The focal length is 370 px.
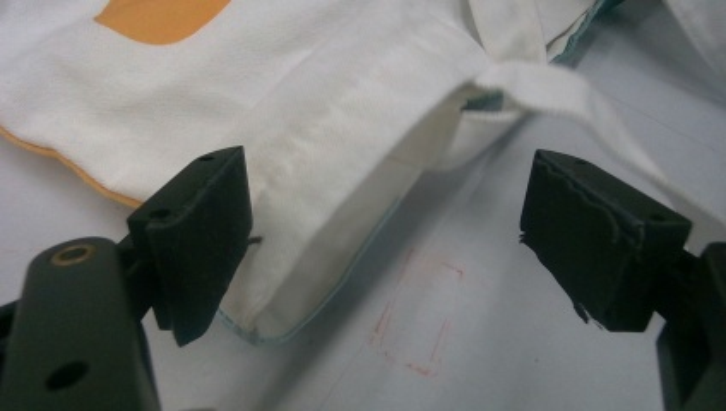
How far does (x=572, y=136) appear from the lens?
0.194 meters

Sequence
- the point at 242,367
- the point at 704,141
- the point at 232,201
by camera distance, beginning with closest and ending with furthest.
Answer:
the point at 232,201 < the point at 242,367 < the point at 704,141

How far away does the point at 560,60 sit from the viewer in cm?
21.6

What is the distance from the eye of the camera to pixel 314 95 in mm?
128

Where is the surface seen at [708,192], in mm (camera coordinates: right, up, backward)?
(174, 7, -186)

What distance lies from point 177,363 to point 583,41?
0.279m

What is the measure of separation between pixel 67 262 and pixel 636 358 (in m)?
0.184

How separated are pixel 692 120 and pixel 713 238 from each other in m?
0.078

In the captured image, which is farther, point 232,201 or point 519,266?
point 519,266

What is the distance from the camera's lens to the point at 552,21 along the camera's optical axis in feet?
0.651

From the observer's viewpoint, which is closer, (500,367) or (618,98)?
(500,367)

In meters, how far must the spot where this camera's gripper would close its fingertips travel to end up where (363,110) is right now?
0.030

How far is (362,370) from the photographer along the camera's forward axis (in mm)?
132

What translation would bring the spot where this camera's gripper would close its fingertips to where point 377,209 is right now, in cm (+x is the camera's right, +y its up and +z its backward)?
(0.1, -0.6, -4.5)

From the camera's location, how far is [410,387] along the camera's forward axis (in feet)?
0.428

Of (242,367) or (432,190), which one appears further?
(432,190)

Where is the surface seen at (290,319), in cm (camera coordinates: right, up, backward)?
(-2.7, -4.2, -13.6)

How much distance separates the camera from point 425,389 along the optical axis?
0.131 m

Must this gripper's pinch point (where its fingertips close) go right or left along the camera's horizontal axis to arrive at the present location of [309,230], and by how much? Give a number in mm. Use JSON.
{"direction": "left", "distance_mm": 20}

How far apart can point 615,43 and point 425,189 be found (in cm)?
17.9

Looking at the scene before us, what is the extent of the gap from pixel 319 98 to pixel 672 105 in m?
0.216

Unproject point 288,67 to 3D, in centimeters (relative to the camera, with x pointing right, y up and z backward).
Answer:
(-3.1, 5.7, -15.3)

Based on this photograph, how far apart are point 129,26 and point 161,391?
147 millimetres

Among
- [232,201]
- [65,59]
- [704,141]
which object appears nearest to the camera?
[232,201]

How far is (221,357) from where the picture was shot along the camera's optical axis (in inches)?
5.10

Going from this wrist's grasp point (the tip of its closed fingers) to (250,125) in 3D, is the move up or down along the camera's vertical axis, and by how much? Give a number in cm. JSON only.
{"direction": "up", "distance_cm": 2.4}

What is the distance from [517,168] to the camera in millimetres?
180
